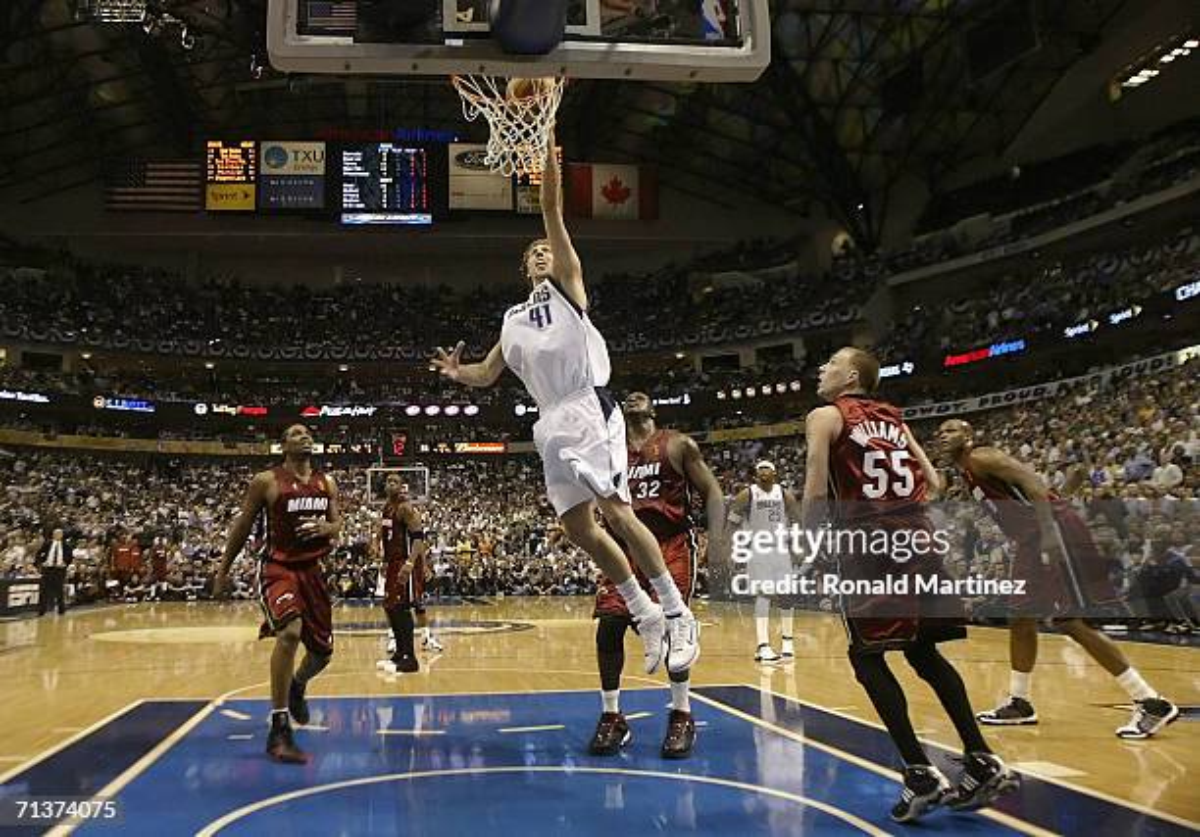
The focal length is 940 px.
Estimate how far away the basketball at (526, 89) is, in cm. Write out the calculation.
Endpoints: (507, 88), (547, 88)
True size ≈ 25.2 cm
Size in pixels = 547 - 507 = 40 px
Depth = focal length * true size / size in pixels = 940 * 25.2 / 40 = 592.2 cm
